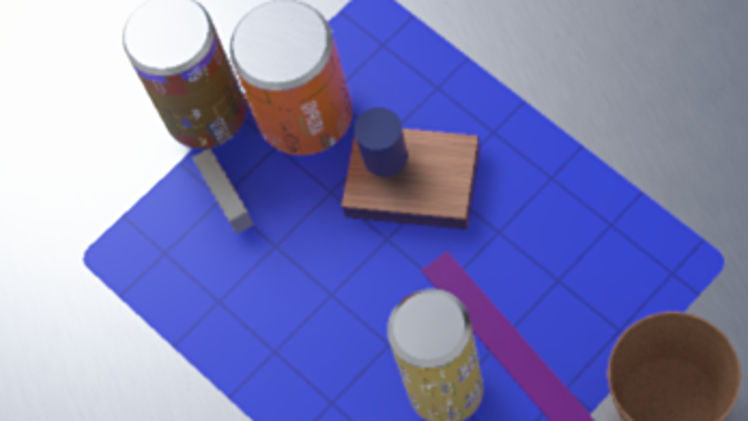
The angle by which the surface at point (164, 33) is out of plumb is 90°.
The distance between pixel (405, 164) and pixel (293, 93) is 4.2 inches.
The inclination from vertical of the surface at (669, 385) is 90°.
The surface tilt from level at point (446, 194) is 0°.
